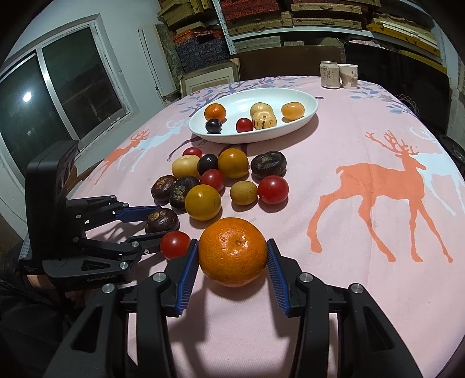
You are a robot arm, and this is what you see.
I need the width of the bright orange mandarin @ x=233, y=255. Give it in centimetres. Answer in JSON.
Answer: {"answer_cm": 4.4}
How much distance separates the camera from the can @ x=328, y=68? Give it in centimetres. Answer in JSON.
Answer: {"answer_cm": 38.3}
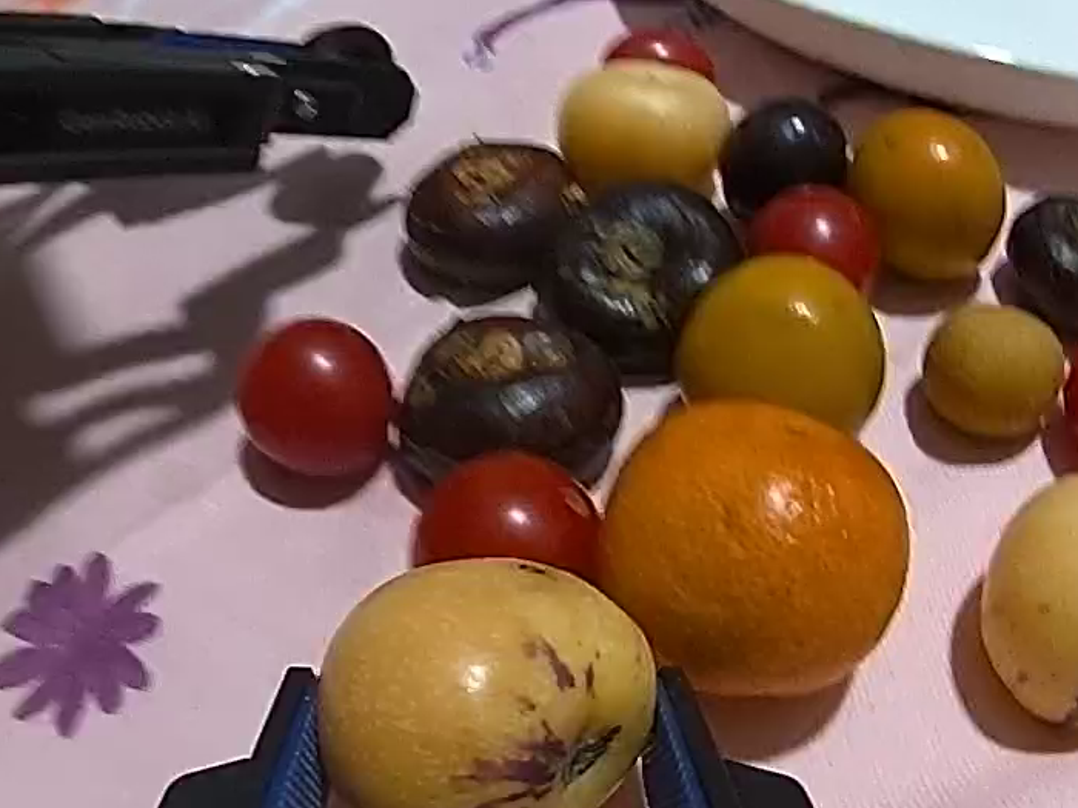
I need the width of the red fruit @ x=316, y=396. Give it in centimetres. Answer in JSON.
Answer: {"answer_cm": 2.9}
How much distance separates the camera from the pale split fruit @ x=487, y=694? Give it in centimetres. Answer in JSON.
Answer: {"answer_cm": 9.8}
